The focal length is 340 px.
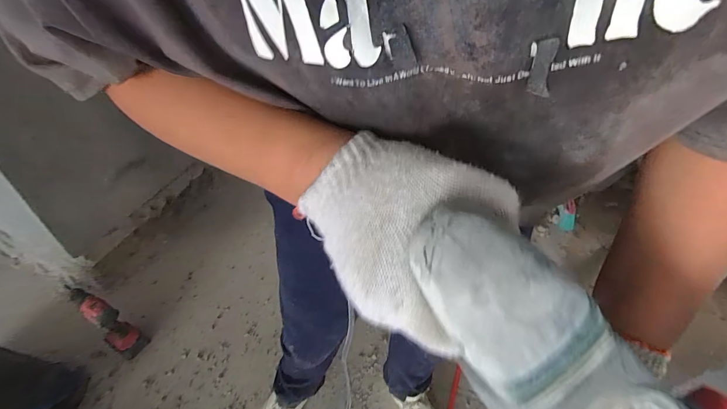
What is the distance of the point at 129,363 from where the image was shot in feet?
3.475

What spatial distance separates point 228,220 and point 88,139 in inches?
24.79

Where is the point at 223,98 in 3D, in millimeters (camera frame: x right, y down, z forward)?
(-92, -70, 222)

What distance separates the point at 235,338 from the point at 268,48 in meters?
1.175

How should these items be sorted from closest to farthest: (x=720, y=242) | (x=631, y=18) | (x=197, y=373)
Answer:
(x=631, y=18)
(x=720, y=242)
(x=197, y=373)

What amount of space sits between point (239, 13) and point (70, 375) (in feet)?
4.133

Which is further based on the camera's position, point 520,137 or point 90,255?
point 90,255

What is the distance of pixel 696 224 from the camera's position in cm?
24.6

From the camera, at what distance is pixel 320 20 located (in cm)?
14.5

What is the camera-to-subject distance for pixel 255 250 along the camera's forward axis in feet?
4.688

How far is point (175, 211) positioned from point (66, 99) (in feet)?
1.717

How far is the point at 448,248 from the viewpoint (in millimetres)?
126

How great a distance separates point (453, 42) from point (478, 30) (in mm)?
15

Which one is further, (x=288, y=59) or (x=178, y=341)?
(x=178, y=341)

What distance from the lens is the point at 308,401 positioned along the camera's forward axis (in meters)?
1.002

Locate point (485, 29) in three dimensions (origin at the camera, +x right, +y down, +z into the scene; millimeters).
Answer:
(50, -71, 138)

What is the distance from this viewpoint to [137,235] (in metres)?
1.263

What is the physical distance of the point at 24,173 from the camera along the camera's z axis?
2.949 ft

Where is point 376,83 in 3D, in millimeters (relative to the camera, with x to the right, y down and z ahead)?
(6, -59, 164)

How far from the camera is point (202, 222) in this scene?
1529 mm

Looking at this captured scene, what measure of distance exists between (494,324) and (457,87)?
0.371 ft

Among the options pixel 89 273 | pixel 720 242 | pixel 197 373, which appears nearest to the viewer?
pixel 720 242

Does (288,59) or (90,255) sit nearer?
(288,59)
